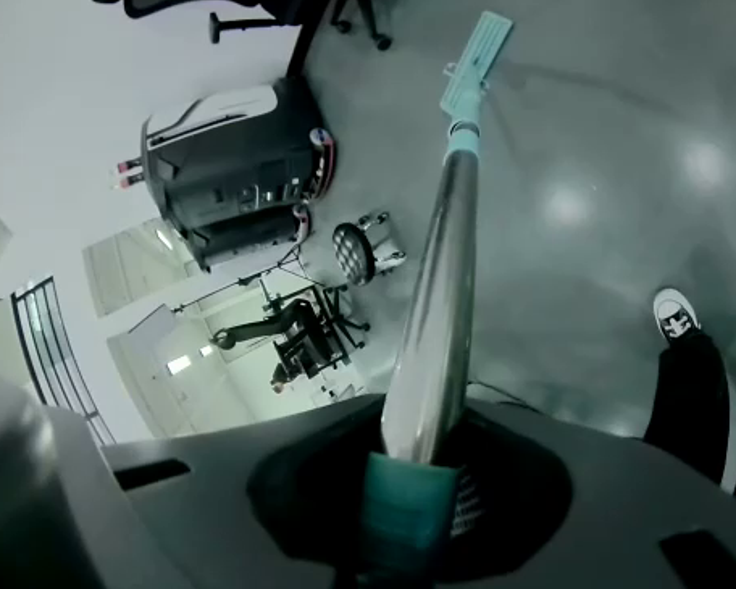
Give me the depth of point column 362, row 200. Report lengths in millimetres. 1291 millimetres
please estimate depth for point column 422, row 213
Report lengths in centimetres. 96 centimetres
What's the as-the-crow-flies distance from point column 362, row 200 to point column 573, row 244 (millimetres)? 1058 millimetres
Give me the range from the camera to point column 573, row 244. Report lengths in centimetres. 51 centimetres
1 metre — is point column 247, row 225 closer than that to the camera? no
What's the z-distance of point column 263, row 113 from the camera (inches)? 45 inches
